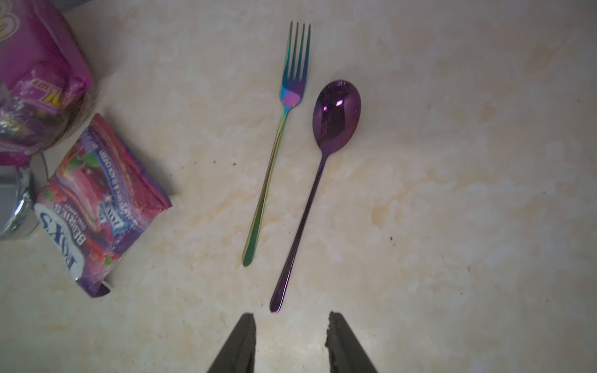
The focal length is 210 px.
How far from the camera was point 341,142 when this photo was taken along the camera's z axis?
184 mm

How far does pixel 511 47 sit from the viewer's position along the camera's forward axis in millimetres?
166

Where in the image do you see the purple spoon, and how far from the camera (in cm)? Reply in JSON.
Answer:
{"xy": [336, 113], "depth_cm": 17.4}

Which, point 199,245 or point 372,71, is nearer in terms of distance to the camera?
point 372,71

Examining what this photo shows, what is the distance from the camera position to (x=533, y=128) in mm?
166

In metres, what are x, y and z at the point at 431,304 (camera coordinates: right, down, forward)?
(0.121, 0.093, 0.186)

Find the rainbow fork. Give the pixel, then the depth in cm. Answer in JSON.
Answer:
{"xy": [279, 139], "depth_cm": 20.6}

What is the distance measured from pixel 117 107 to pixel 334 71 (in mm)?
243

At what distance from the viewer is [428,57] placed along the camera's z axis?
0.583 feet

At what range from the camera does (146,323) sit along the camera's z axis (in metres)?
0.25

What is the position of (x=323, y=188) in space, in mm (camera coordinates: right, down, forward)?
(27, -2, 200)

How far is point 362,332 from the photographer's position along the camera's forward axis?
198 millimetres

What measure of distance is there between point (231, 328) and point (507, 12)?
1.196 feet

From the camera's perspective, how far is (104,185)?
0.20m

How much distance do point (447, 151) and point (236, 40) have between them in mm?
222

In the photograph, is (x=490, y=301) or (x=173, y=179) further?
(x=173, y=179)

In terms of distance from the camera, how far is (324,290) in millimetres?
203

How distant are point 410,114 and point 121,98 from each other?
304 mm
